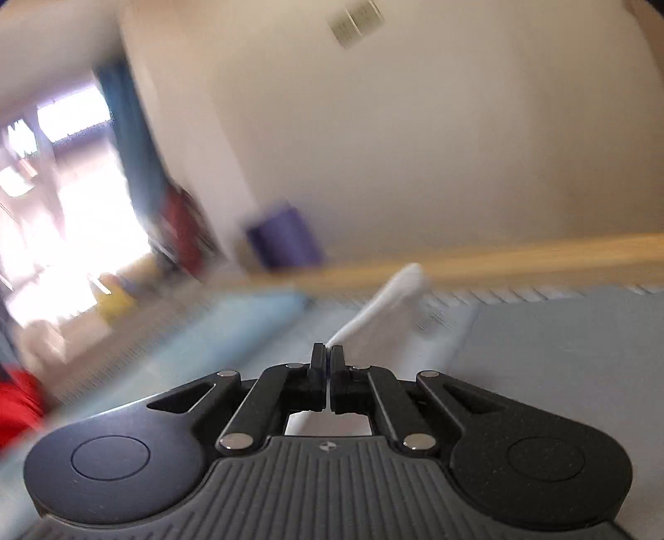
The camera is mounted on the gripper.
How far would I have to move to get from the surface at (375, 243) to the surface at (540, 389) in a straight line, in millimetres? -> About 859 millimetres
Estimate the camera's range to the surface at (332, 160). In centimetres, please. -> About 100.9 centimetres
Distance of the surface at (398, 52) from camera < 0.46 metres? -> No
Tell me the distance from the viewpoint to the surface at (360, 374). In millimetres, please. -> About 99 millimetres
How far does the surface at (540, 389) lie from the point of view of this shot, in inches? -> About 8.7 inches
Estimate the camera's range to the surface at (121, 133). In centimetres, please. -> About 143.5 centimetres
